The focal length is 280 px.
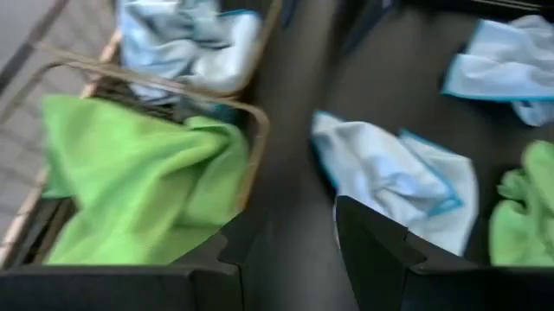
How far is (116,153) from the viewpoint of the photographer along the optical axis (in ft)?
0.83

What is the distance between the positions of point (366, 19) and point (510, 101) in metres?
0.27

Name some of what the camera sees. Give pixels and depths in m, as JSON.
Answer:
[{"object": "pale blue towel", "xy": [187, 39], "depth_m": 0.369}]

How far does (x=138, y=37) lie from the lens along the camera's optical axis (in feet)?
1.10

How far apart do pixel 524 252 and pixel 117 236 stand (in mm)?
433

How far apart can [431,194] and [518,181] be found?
0.485 ft

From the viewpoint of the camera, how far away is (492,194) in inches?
14.88

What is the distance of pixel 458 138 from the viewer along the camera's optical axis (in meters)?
0.41

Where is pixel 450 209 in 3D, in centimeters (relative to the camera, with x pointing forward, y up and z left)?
(35.8, -6.6, -22.0)

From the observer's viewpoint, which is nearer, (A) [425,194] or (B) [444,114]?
(A) [425,194]

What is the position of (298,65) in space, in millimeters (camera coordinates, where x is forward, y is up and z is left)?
(439, 146, -29)

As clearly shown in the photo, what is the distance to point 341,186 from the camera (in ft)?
1.09

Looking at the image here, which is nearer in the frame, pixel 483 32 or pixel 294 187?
pixel 294 187

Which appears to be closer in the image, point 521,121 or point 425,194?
point 425,194

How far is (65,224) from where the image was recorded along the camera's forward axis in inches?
12.19

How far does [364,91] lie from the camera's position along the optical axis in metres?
0.43

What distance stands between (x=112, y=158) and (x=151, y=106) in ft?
0.50

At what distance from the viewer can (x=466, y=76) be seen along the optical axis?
0.43m
